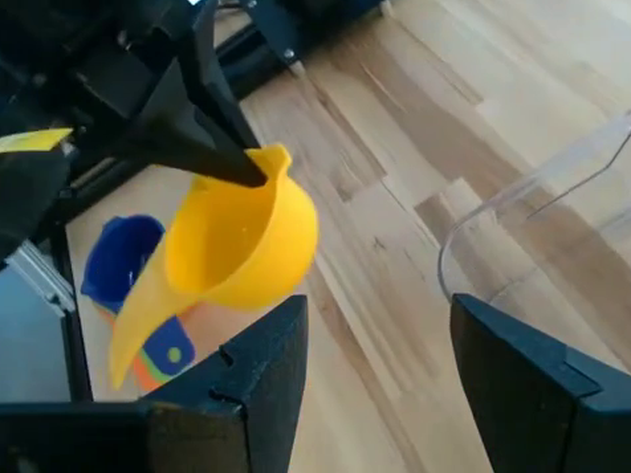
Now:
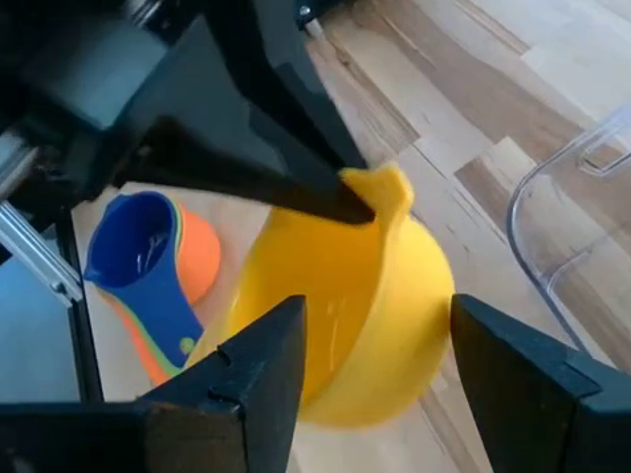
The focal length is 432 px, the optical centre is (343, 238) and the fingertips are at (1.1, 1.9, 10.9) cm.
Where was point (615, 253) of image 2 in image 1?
[543, 282]
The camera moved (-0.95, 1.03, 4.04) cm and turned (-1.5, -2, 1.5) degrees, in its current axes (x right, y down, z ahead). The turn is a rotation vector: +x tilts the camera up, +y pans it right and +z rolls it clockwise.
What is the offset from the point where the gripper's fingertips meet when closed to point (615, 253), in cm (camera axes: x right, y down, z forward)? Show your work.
Same point in image 1: (543, 282)
Lens distortion: small
Corrected for the turn = (543, 282) rotated by (1.5, 2, -1.5) degrees = (562, 266)
Parallax in x = 562 - 615 = -53 px
Pixels from centre = 562 - 343 = 219 px
Depth = (focal length * move right - pixels from centre * move ahead) / parallax = (432 * (-0.95) - 219 * 4.04) / (-53) = (-410.4 - 884.76) / (-53) = -1295.16 / (-53) = 24.4 cm
Right of the camera: about 15.5 cm
Down from the camera: about 0.9 cm
From the fingertips = (right, down, depth) - fingertips = (15.5, 0.9, 24.4) - (1.1, 1.9, 10.9) = (14.4, -1.0, 13.5) cm
Between the fingers? no
